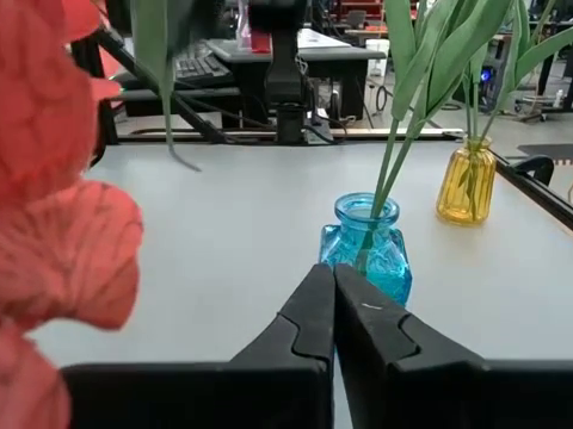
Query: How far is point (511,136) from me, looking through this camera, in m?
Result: It's roughly 4.397 meters from the lens.
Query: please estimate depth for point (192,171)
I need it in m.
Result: 0.674 meters from the camera.
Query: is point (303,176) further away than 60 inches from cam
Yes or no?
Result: no
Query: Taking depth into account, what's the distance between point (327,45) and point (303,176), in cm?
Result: About 84.4 centimeters apart.
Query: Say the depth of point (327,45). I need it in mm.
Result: Somewhere near 1315 millimeters.
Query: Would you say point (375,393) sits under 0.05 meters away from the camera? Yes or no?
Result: no
